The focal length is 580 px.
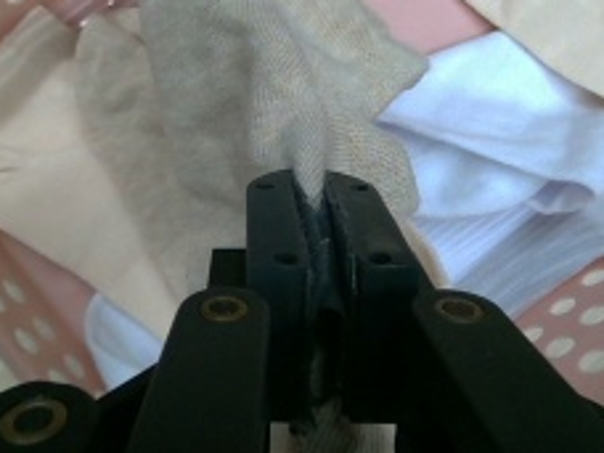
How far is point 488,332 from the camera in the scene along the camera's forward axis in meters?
0.07

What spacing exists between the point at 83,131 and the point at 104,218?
31 mm

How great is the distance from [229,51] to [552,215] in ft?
0.45

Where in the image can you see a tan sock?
(252, 72)

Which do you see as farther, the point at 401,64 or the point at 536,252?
the point at 536,252

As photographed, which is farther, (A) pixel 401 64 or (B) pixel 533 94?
(B) pixel 533 94

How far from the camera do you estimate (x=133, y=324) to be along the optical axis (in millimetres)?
190

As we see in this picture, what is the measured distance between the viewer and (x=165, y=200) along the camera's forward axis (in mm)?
185

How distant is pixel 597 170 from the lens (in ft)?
0.59

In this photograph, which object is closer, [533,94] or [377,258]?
[377,258]

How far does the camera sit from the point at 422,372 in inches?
2.89

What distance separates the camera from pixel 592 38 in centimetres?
21.5

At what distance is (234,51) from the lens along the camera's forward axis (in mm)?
136

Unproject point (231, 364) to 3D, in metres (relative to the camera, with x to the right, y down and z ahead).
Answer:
(-0.008, 0.015, 0.063)

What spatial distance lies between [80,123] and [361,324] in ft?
0.48

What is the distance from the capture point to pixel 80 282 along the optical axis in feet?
0.64

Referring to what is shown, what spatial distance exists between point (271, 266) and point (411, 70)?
0.10 m

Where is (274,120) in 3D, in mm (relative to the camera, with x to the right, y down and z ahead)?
(-6, -23, 125)
